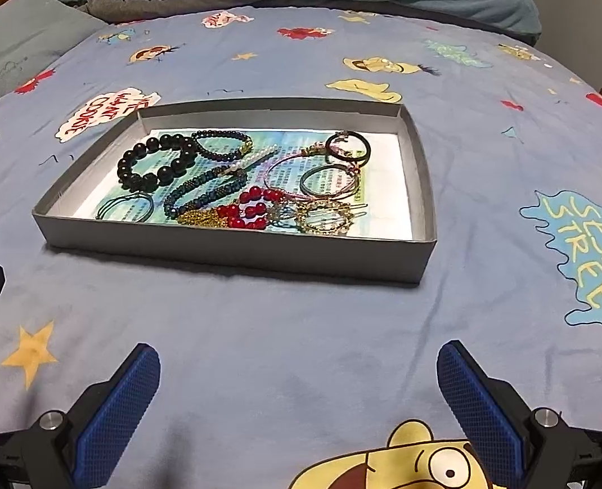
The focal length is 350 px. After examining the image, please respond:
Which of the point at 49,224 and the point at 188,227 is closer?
the point at 188,227

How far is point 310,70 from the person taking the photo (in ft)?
1.576

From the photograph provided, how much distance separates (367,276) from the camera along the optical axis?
0.201 meters

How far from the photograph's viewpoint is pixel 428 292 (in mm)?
196

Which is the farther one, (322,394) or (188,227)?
(188,227)

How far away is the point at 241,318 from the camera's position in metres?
0.187

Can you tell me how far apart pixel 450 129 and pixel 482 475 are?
337 mm

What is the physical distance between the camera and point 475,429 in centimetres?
7.9

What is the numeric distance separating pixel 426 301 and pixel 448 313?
1.5 centimetres

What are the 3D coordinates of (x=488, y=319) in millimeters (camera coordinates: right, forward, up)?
(110, 179, -43)

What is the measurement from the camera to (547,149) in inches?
12.90

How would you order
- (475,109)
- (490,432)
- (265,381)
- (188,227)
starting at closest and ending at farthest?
(490,432), (265,381), (188,227), (475,109)

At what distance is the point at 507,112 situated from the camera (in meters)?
0.394

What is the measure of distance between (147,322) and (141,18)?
48.02 inches

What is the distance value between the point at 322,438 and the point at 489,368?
3.73 inches

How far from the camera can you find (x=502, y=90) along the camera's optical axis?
459 mm

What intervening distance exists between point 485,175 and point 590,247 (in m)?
0.119

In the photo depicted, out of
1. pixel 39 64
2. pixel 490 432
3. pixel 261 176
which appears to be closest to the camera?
pixel 490 432

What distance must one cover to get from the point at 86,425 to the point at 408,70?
587 mm

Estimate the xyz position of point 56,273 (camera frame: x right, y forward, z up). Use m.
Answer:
(-0.185, 0.214, -0.021)

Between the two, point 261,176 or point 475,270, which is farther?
point 261,176

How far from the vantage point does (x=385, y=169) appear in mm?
284

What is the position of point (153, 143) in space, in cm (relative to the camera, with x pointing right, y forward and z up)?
(-15.2, 32.5, 10.6)
